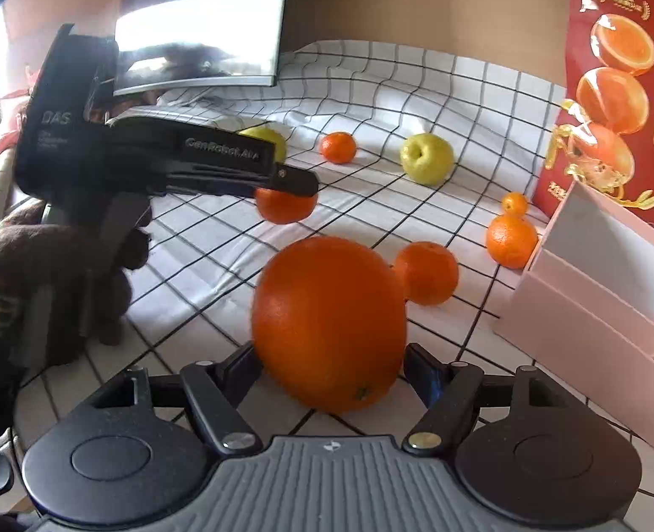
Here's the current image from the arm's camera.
### Do you think the large orange at x=328, y=322 or the spot at x=543, y=323 is closer to the camera? Tell me briefly.
The large orange at x=328, y=322 is closest.

### Where along the depth axis is the spot at x=432, y=250, counting from the camera? Tell me briefly.
The camera is 18.1cm from the spot at x=432, y=250.

### What depth does the camera see the spot at x=438, y=31 at? Tell me briefly.
Estimated at 33.9cm.

### Could you estimate how far the spot at x=139, y=51 is from the camera? Tell me briefly.
Roughly 56.3cm.

